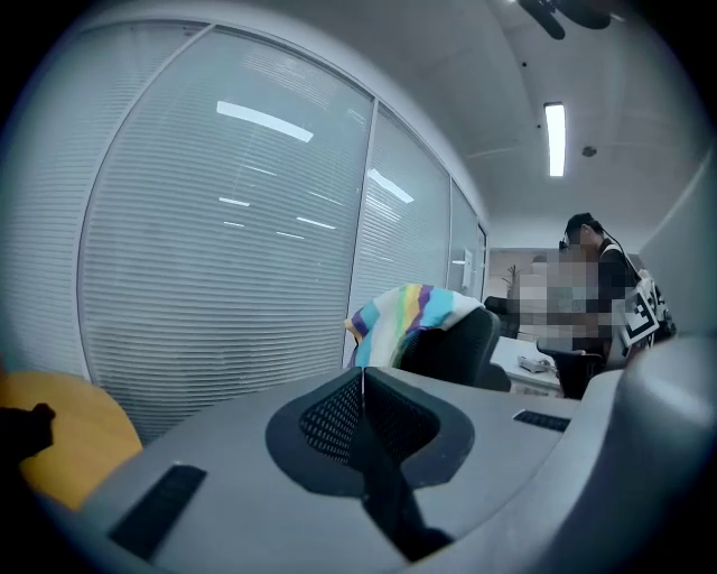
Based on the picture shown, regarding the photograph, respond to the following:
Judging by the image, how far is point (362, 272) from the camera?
795 millimetres

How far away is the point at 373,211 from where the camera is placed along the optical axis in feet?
2.637

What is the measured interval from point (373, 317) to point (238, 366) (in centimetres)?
51.8

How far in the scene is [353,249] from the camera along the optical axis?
754 millimetres

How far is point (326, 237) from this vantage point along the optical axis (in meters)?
0.662

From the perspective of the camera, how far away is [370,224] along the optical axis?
31.43 inches

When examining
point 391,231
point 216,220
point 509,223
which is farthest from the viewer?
point 509,223

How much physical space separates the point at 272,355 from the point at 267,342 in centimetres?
5.9

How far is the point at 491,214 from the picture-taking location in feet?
8.922

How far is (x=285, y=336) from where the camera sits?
58.5cm

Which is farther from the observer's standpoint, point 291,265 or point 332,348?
point 332,348

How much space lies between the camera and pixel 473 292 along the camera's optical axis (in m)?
2.170

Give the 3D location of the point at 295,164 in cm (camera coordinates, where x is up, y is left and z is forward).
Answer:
(46.2, 24.3, 53.6)

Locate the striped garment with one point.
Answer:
(407, 318)

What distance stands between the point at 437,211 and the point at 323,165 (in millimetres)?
1020

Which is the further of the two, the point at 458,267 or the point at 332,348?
the point at 458,267

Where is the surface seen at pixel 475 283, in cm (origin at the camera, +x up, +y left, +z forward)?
(4.8, -177.1, 228.9)

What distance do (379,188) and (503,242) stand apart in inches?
125.33
